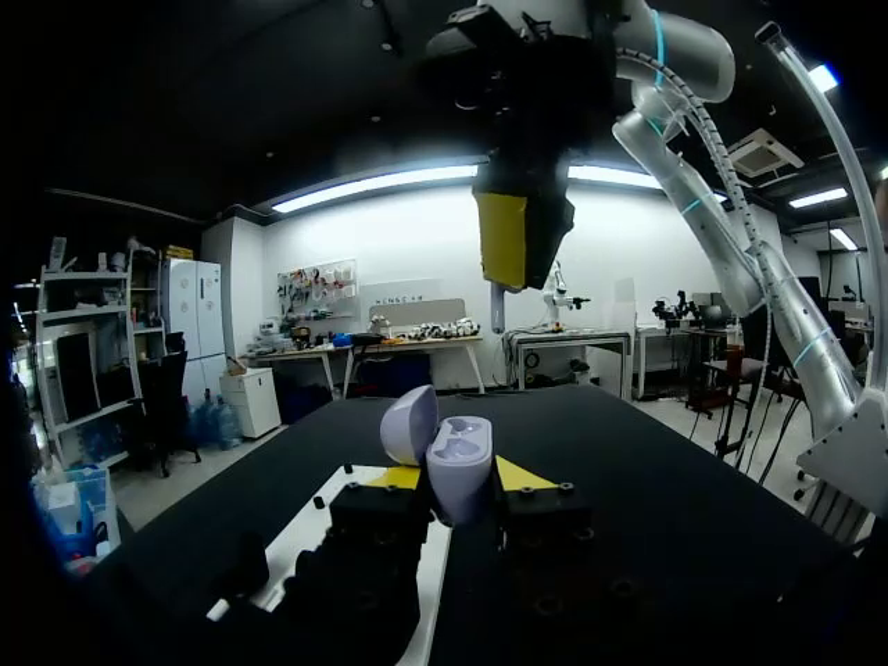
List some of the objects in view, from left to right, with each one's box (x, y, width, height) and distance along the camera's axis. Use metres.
- white rectangular board: [207, 465, 244, 201], 0.212 m
- blue water bottle: [216, 395, 25, 55], 1.900 m
- white cabinet: [219, 368, 61, 69], 2.105 m
- white workbench: [246, 347, 99, 48], 2.564 m
- tool pegboard: [278, 259, 80, 63], 3.128 m
- white workbench: [343, 336, 143, 61], 2.755 m
- white workbench: [511, 329, 120, 71], 2.272 m
- white workbench: [635, 325, 52, 75], 2.563 m

